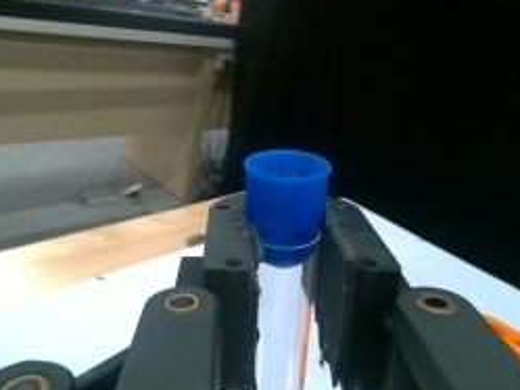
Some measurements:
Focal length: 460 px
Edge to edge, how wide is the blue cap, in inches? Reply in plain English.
Close to 0.7 inches.
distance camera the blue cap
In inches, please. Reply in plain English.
Approximately 3.8 inches.
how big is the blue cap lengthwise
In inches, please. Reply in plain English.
around 1.0 inches
